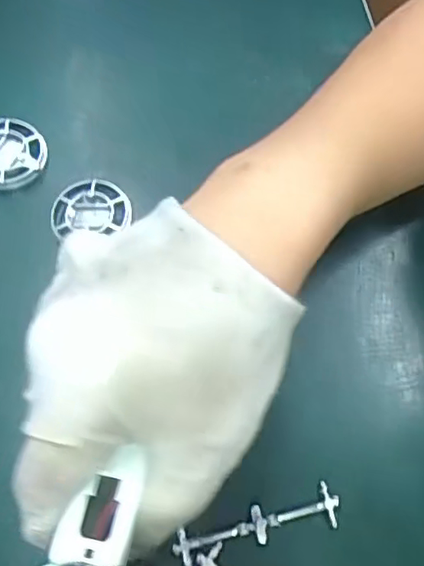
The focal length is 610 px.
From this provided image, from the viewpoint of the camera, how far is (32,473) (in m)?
0.196

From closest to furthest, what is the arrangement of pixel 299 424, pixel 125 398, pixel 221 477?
pixel 125 398 → pixel 221 477 → pixel 299 424

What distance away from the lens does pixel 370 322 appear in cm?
30.2

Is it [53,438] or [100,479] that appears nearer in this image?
[53,438]

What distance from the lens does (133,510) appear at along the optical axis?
20.8 cm

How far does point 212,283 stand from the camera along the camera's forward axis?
0.198 meters

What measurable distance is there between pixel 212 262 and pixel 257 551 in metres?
0.134

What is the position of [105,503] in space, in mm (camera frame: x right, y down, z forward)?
(-36, 75, 210)

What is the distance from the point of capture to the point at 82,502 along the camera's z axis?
0.209 metres

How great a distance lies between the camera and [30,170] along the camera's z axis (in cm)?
31.6

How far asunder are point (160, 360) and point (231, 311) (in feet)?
0.091

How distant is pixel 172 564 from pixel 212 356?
11.2 cm

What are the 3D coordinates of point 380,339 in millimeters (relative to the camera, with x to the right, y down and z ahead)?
(85, 29, 300)

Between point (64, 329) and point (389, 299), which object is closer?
point (64, 329)

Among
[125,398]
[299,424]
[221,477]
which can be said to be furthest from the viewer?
[299,424]

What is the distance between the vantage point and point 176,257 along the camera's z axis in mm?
202

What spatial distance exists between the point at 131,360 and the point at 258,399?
4.9 centimetres

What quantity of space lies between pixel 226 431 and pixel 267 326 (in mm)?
37

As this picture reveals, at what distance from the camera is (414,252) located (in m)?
0.319

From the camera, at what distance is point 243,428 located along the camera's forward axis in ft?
0.676

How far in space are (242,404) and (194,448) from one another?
0.83 inches

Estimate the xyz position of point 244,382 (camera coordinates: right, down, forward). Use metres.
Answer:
(0.011, 0.033, 0.202)

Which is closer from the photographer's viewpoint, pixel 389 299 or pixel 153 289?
pixel 153 289
